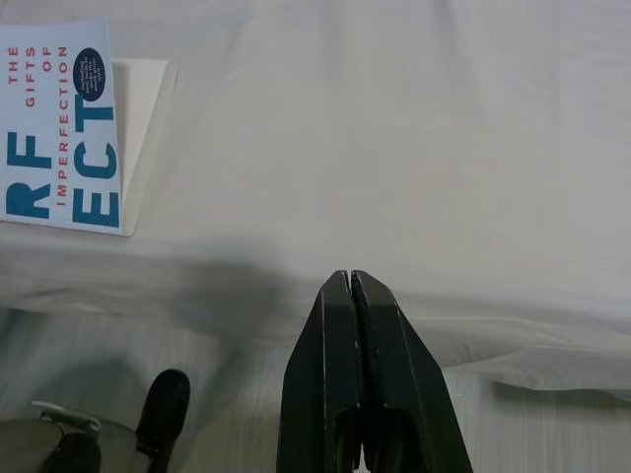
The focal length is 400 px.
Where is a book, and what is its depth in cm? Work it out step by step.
Position in the image: (61, 127)
Edges: (88, 21), (88, 230)
Size in the image = 230 - 21 = 209 px
Real size ≈ 14.7 cm
Distance from the camera = focal length * real size / size in the image = 400 * 14.7 / 209 = 28.1 cm
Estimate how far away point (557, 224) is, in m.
0.280
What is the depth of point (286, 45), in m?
0.332
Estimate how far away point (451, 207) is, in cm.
28.4
